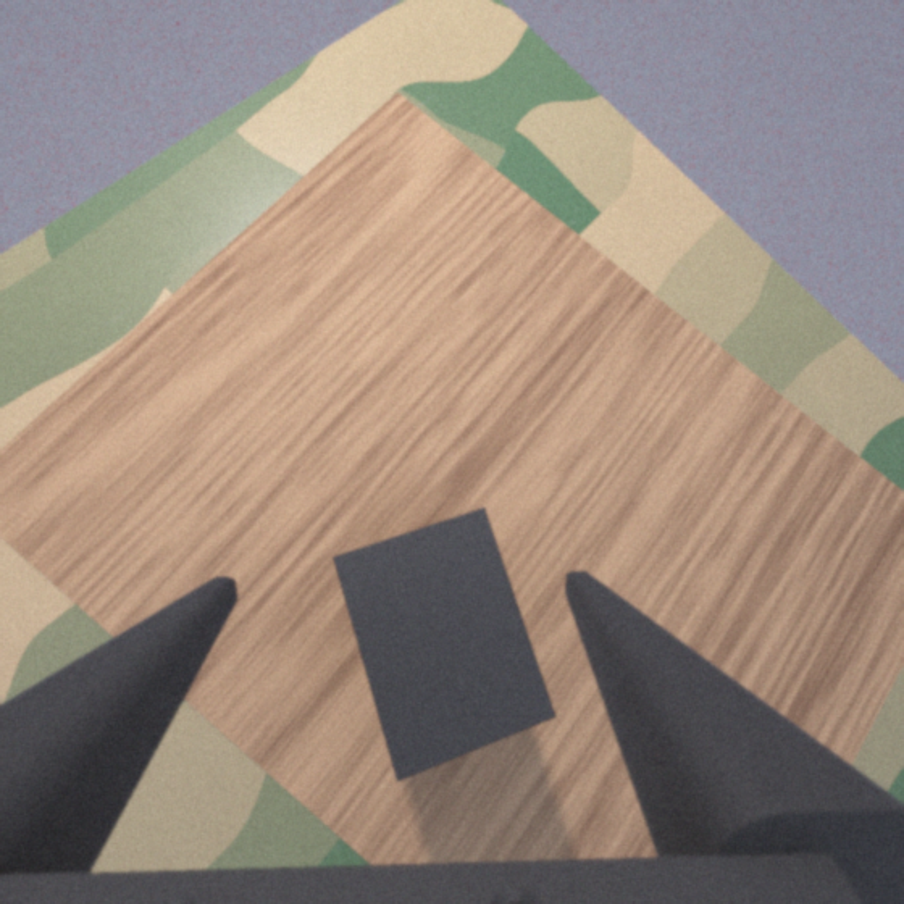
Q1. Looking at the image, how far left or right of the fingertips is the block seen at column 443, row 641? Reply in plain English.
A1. Around 1.0cm to the right.

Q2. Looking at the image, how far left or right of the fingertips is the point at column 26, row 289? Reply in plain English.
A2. Around 20.2cm to the left.

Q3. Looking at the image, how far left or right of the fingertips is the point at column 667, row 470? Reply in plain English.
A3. Around 13.3cm to the right.

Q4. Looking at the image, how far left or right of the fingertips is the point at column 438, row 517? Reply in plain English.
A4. Around 0.8cm to the right.

